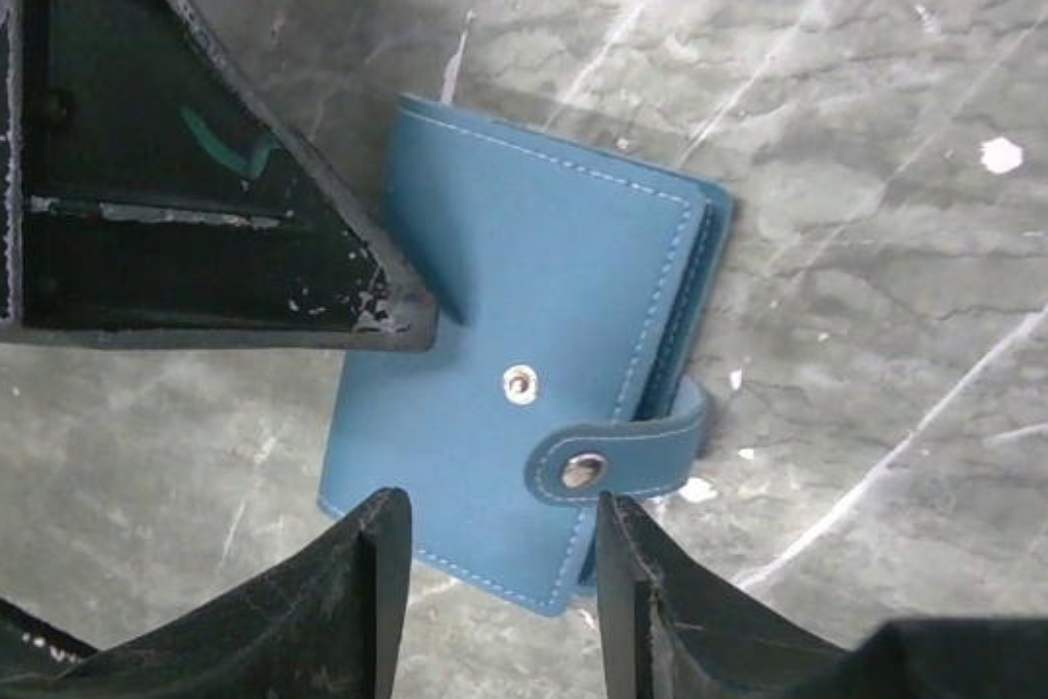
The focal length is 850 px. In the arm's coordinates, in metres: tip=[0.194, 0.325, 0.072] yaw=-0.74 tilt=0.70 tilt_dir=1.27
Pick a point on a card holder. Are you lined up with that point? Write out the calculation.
Card holder: pixel (563, 239)
Going straight down, the gripper lands at: (554, 468)
Gap right in the picture: about -0.003 m
Gap up in the picture: about 0.046 m
Picture right, in the arm's axes = (cos(yaw), sin(yaw)) = (cos(-0.74), sin(-0.74)) = (0.738, -0.674)
Picture up, in the arm's axes = (-sin(yaw), cos(yaw)) = (0.674, 0.738)
Move = gap right * picture right + gap up * picture up = -0.003 * (0.738, -0.674) + 0.046 * (0.674, 0.738) = (0.029, 0.036) m
Goal = tip + move = (0.194, 0.325) + (0.029, 0.036) = (0.223, 0.361) m
Length of the move = sqrt(0.029^2 + 0.036^2) = 0.046 m
Lined up (within 0.02 m)? 0.046 >= 0.02, so no
